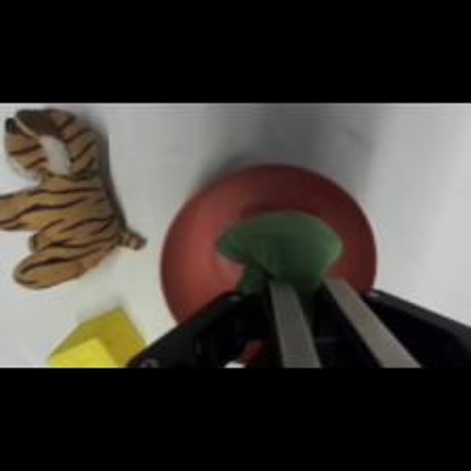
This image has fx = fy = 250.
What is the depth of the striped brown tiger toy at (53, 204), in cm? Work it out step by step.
Physical span ≈ 12.1 cm
Opposite edges: (13, 119), (84, 271)
Span in pixels = √((84 − 13)² + (271 − 119)²) = 168 px
Distance = focal length × physical span / span in pixels = 250 × 12.1 / 168 = 18.0 cm
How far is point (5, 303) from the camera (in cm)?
27.0
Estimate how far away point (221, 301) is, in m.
0.11
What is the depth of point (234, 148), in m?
0.23
